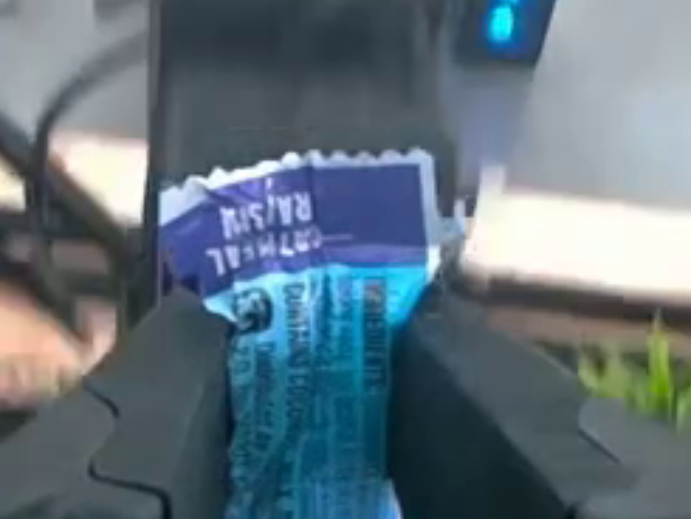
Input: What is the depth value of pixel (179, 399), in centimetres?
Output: 7.7cm
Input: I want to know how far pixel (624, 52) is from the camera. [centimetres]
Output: 281.1cm
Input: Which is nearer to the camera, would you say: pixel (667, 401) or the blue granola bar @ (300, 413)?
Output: the blue granola bar @ (300, 413)
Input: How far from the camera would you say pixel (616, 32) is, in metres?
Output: 2.902m
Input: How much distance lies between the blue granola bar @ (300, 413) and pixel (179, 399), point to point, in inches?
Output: 1.0in
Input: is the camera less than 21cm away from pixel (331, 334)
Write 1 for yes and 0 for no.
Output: 1
